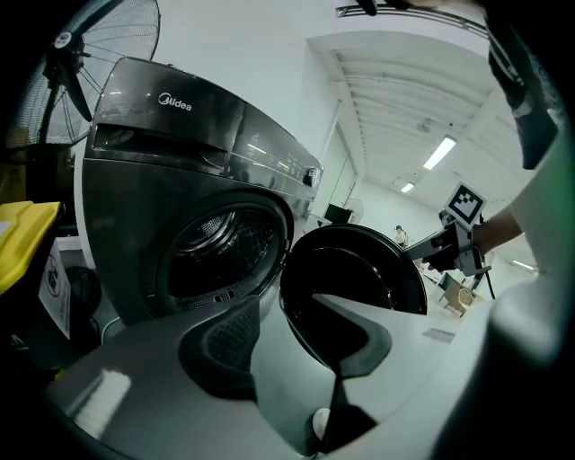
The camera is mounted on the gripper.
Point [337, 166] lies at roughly 2.9 m from the camera.
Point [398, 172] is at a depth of 3.2 m.
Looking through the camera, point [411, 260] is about 0.2 m away.
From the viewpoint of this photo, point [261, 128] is 0.2 m away.
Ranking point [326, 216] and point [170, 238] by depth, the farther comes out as point [326, 216].
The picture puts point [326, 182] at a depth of 2.8 m.
